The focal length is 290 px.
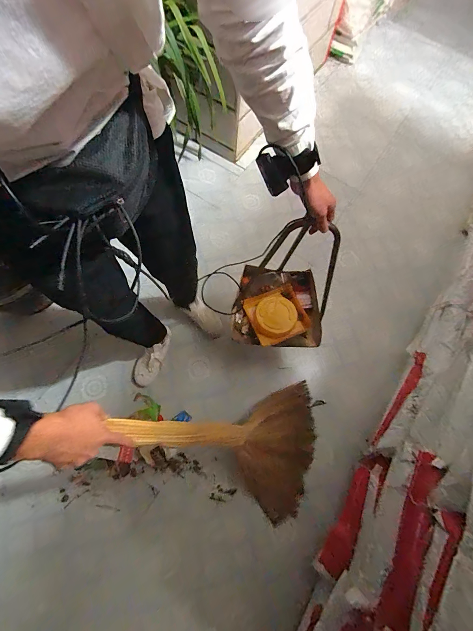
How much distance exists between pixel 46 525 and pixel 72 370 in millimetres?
580

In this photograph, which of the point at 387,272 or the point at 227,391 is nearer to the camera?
the point at 227,391

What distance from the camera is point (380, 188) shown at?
6.005ft

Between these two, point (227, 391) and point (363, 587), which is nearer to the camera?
point (363, 587)

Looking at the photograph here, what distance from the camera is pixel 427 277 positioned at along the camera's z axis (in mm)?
1404

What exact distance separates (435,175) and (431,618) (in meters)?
1.989

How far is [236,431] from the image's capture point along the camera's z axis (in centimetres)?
90.2

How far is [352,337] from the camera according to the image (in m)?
1.391

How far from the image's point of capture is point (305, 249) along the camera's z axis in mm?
1386

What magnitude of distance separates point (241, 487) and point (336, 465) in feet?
1.210

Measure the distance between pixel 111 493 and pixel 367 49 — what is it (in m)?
2.962

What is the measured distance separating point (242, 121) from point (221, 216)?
0.474 metres

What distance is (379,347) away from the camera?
1331mm

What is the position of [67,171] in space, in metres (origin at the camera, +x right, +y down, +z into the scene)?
(-0.224, -0.191, 0.388)

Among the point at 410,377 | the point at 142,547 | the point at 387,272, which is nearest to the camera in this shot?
the point at 142,547

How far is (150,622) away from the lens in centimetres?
93.8

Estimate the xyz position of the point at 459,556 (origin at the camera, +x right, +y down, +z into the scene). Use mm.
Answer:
(482, 522, 631)

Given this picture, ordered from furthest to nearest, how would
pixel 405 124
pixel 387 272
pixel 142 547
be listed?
pixel 405 124
pixel 387 272
pixel 142 547

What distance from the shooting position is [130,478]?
3.522 ft

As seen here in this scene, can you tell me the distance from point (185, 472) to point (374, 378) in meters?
0.867

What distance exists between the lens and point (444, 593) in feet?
2.030

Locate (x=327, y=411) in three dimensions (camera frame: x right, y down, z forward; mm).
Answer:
(377, 399, 1206)

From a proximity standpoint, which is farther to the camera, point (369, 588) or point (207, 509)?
point (207, 509)
